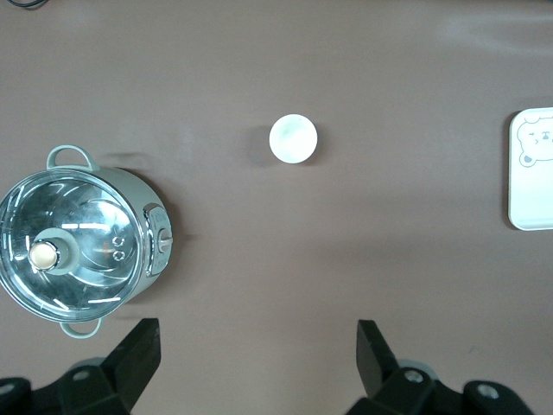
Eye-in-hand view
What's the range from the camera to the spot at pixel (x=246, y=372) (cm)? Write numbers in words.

Sixty-seven centimetres.

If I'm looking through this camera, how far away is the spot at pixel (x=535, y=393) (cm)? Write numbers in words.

Sixty-six centimetres.

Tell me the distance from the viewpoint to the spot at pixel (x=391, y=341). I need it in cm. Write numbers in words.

Sixty-six centimetres.

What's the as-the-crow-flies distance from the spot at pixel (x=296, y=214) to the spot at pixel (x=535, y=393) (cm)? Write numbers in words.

Fifty-nine centimetres.

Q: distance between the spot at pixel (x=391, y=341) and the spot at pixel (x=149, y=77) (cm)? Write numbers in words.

Sixty-eight centimetres.

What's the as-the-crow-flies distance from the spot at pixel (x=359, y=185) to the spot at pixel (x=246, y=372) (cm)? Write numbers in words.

Forty-three centimetres.

